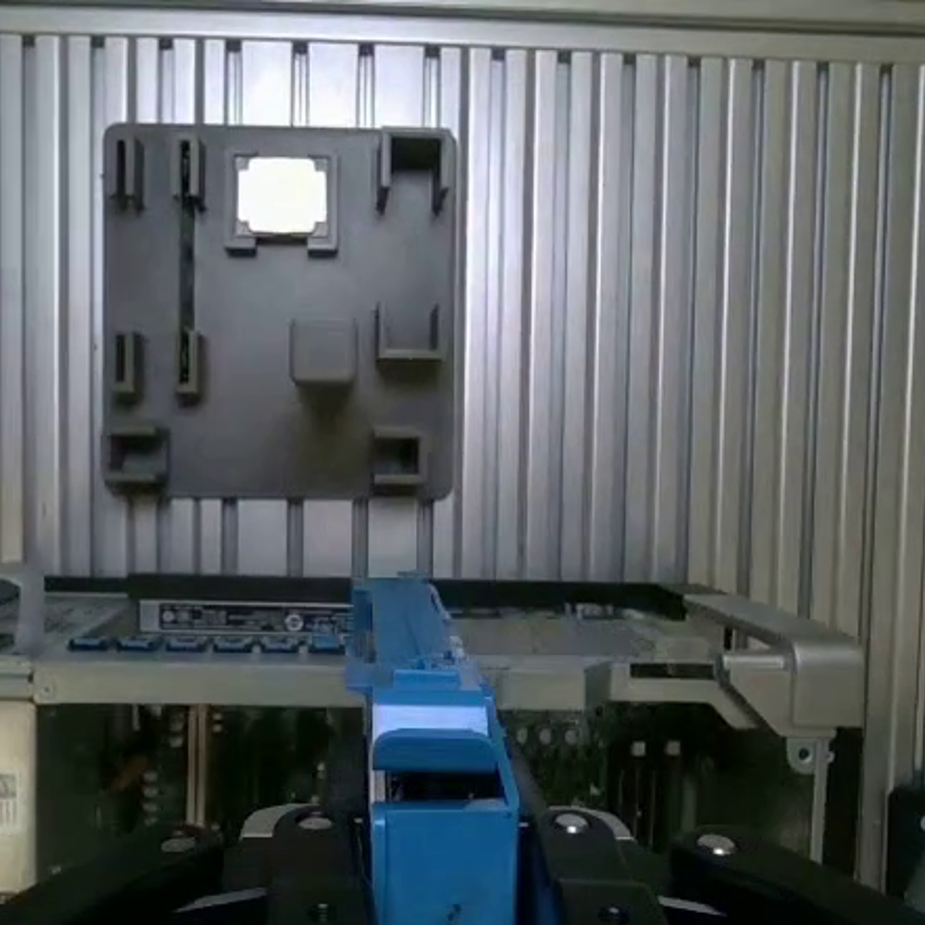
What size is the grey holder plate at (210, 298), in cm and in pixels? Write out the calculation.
Physical size ≈ 21.4 cm
Edge pixels: (278, 496), (283, 129)
Apparent size = √((283 - 278)² + (496 - 129)²) = 367 px
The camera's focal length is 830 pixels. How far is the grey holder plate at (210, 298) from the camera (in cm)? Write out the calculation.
Distance = focal length · physical size / apparent size = 830 · 21.4 / 367 = 48.4 cm
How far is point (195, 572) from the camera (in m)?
0.49
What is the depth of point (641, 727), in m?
0.49
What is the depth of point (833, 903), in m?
0.09
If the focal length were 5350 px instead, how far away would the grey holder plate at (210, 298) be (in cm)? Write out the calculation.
Distance = focal length · physical size / apparent size = 5350 · 21.4 / 367 = 312.0 cm
